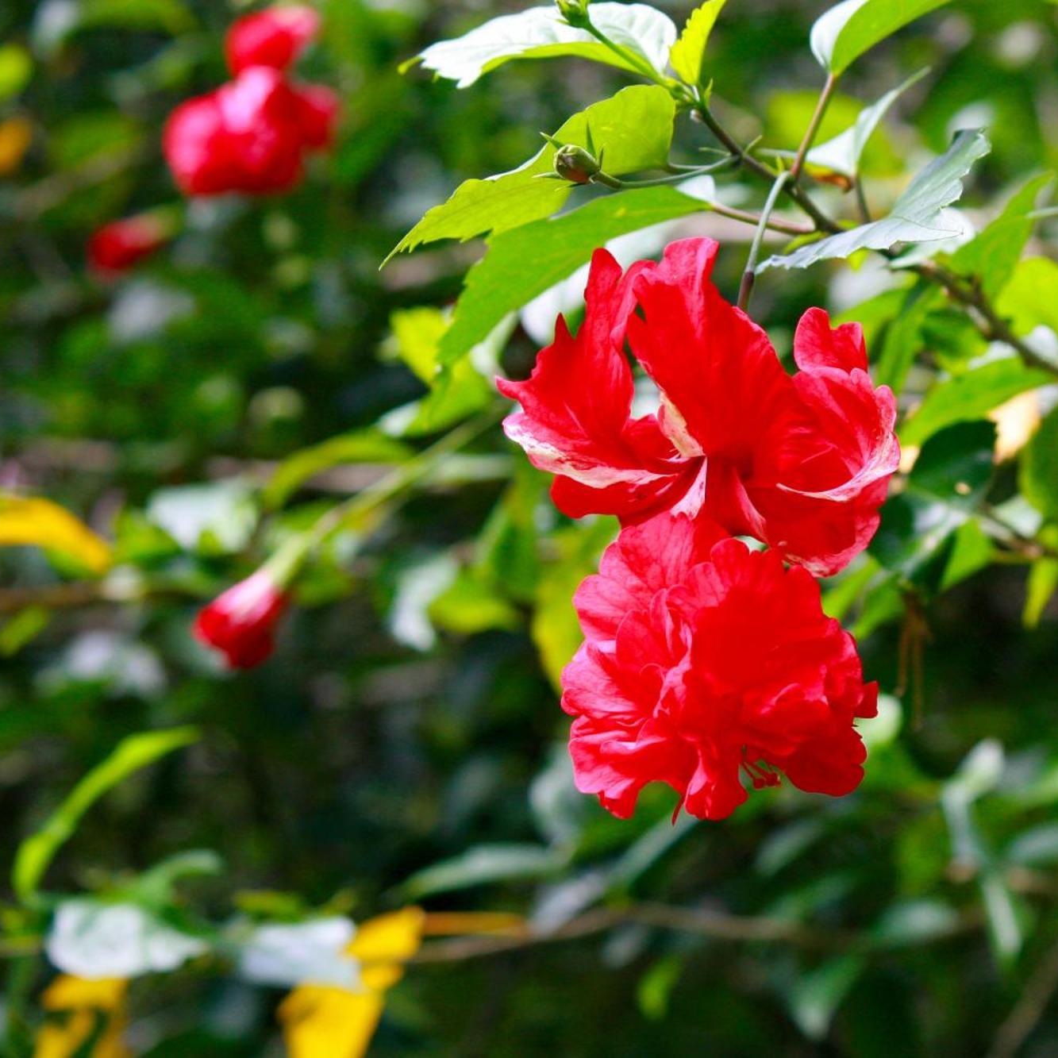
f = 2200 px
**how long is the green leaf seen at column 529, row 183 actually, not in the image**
about 0.077 m

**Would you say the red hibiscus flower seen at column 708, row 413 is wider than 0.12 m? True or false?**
false

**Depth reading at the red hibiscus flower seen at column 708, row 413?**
about 0.506 m

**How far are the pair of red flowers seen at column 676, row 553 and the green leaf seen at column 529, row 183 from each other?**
about 0.098 m

